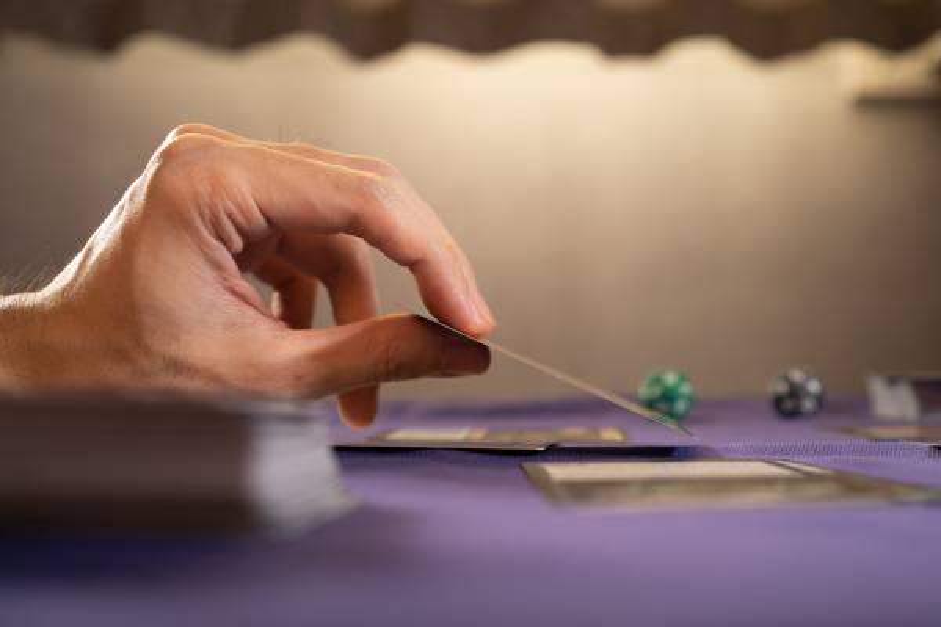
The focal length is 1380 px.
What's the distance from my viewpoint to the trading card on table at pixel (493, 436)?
approx. 0.379 m

